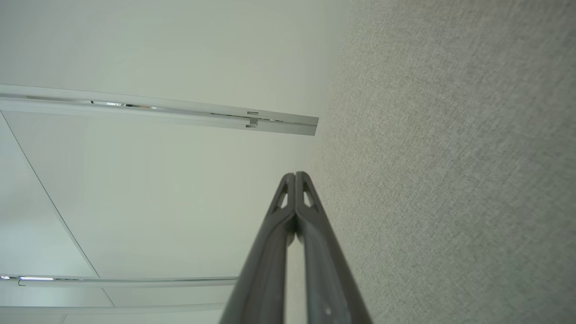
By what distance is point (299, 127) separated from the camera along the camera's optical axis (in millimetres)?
769

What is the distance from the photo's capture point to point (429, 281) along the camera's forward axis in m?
0.149

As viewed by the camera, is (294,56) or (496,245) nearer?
(496,245)

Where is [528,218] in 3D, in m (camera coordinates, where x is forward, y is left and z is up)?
(0.099, -0.113, -0.027)

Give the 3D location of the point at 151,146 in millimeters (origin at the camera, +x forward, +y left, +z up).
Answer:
(699, 430, 45)

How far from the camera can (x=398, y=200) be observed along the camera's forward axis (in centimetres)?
18.2

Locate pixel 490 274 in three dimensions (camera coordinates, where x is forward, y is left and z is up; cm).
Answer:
(11.3, -10.8, -6.0)

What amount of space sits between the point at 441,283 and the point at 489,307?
2.9 centimetres

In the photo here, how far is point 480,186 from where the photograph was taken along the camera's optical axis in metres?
0.121

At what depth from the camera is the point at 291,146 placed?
0.807 metres

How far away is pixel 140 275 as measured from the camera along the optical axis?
103.3 centimetres

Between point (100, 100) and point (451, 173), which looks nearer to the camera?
point (451, 173)

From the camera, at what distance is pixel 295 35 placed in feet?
1.983

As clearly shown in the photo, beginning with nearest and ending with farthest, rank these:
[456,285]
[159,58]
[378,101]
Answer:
[456,285]
[378,101]
[159,58]

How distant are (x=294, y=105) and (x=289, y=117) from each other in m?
0.043

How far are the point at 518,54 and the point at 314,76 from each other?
1.990 ft

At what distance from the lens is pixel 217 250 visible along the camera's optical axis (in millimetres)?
1031

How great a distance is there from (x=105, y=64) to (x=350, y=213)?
704 mm

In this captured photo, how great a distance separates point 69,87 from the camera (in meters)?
0.583

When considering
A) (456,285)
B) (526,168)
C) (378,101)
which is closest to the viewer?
(526,168)

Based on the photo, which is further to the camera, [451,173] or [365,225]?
[365,225]

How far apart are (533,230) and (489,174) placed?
0.032 metres

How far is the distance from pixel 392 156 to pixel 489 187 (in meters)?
0.079
